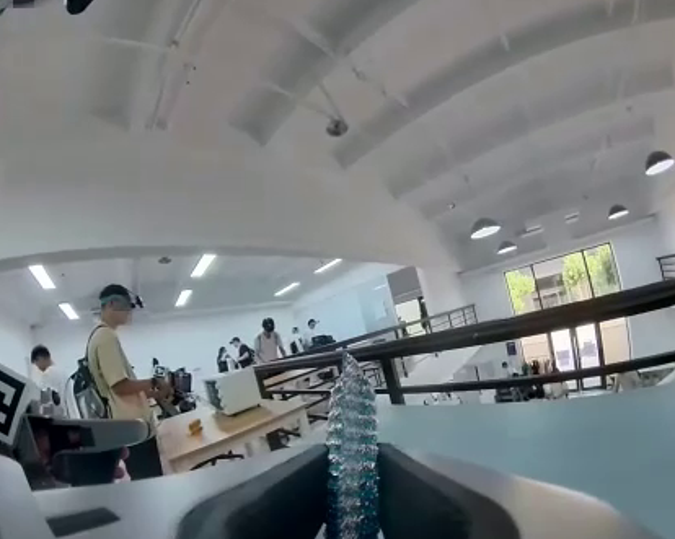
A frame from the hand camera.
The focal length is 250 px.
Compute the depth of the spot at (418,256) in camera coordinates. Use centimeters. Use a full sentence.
The spot at (418,256) appears at a camera distance of 511.6 cm.

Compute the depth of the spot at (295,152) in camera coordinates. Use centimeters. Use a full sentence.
The spot at (295,152) appears at a camera distance of 353.9 cm.

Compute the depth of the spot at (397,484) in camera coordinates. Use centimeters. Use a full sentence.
The spot at (397,484) appears at a camera distance of 6.4 cm.

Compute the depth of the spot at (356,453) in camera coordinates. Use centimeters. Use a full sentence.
The spot at (356,453) appears at a camera distance of 7.8 cm.

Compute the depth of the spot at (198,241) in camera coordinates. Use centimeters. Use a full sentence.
The spot at (198,241) appears at a camera distance of 223.2 cm.

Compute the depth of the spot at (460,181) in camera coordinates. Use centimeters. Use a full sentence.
The spot at (460,181) appears at a camera distance of 457.1 cm.

